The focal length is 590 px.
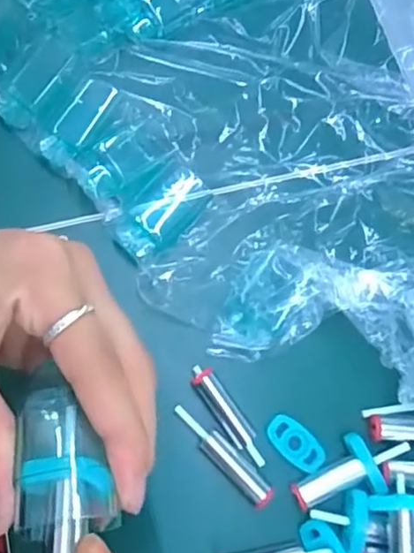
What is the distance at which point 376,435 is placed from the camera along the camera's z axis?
343 mm

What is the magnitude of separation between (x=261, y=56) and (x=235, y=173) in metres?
0.083

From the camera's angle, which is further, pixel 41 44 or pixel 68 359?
pixel 41 44

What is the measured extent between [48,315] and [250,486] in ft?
0.562

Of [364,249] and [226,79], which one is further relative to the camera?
[226,79]

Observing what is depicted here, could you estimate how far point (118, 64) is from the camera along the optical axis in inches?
14.24

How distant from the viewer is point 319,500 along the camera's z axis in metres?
0.332

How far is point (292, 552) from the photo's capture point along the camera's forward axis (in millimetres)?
328

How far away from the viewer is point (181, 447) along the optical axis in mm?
341

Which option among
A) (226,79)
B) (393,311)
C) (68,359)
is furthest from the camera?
(226,79)

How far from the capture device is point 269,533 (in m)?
0.333

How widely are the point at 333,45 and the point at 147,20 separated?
122mm

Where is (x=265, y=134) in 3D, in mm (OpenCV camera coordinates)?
(35, -87, 359)

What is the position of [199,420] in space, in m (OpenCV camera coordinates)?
(-0.005, 0.075, 0.338)

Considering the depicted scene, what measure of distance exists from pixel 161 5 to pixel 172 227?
15.6cm

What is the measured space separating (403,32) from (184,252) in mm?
205

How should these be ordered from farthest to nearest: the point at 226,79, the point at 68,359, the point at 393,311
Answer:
the point at 226,79, the point at 393,311, the point at 68,359

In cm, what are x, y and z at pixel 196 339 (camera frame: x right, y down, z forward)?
(-0.7, 3.4, 34.9)

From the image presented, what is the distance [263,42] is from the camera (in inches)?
14.69

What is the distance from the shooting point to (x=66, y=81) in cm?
35.7

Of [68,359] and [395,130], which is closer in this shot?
[68,359]

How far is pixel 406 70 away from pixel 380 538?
0.887ft

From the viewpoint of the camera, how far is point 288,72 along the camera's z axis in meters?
0.369
